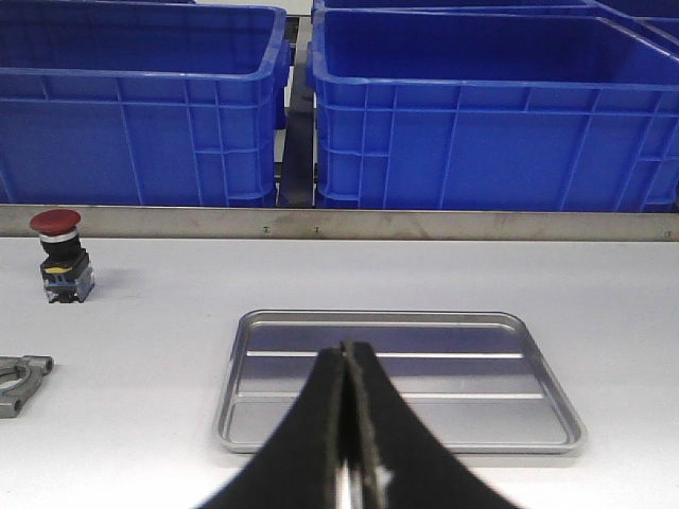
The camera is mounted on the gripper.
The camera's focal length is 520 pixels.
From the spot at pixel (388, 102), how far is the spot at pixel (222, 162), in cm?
Approximately 18 centimetres.
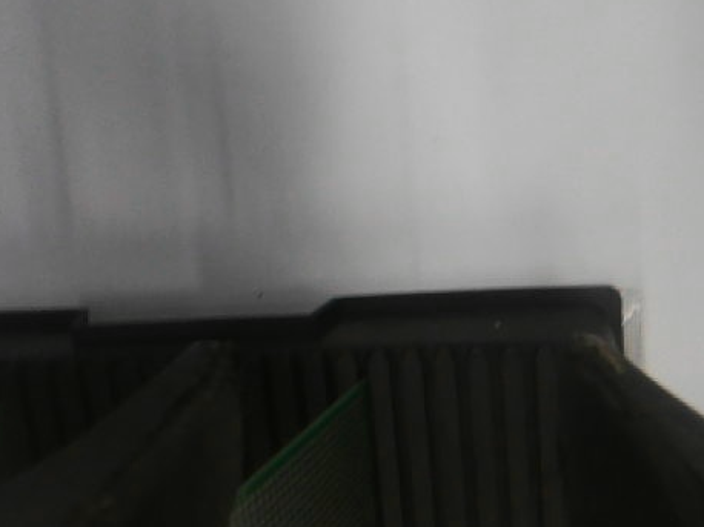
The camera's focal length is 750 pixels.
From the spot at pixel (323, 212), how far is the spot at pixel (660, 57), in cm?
Approximately 12 centimetres.
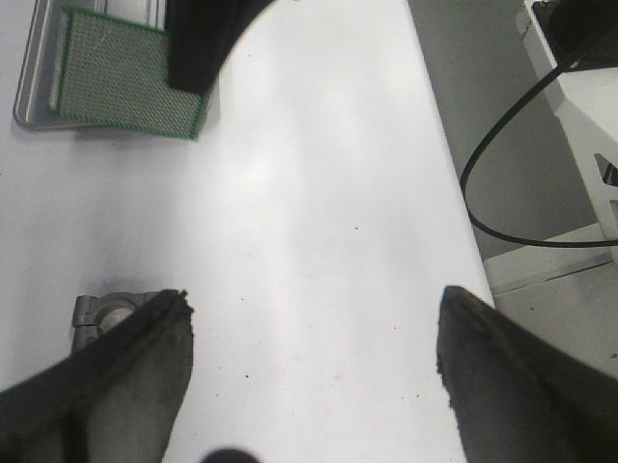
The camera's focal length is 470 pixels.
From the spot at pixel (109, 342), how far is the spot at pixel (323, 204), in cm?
Approximately 26 centimetres.
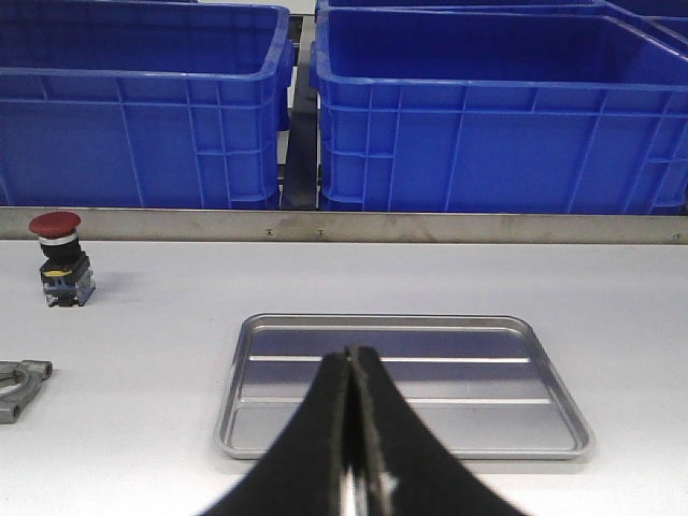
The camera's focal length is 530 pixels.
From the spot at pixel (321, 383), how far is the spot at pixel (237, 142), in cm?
Approximately 47 centimetres.
